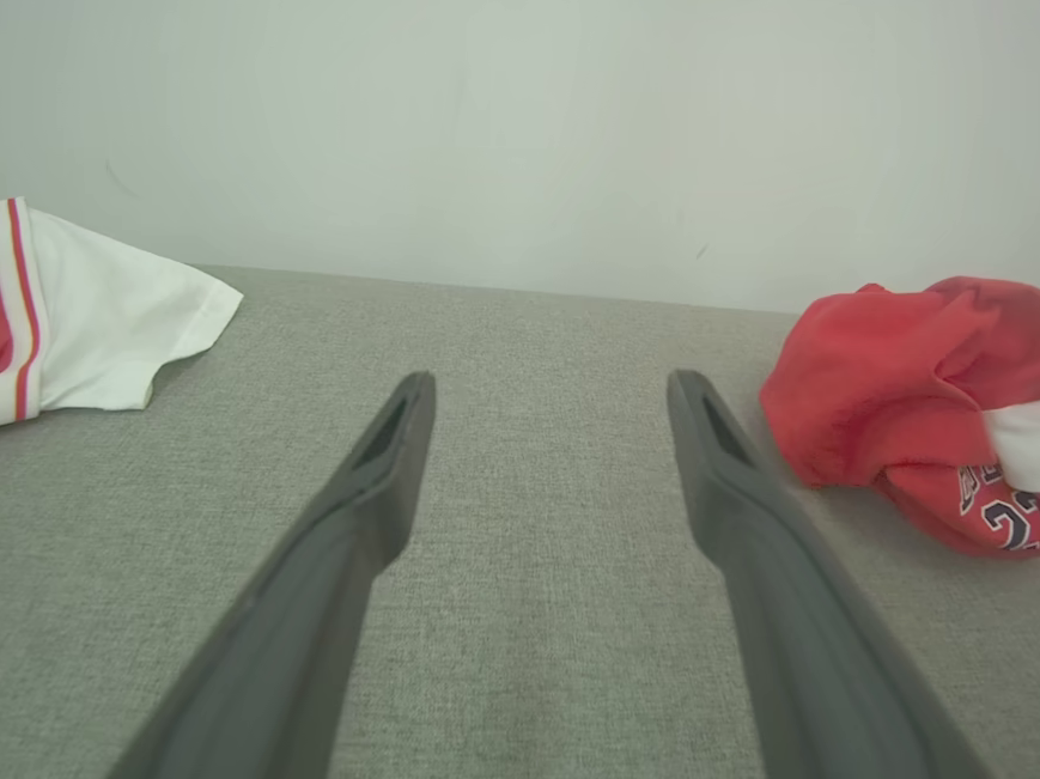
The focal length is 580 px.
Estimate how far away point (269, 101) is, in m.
0.525
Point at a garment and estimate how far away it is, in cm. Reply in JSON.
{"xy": [940, 403], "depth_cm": 22.7}
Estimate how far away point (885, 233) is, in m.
0.645
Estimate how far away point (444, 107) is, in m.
0.543
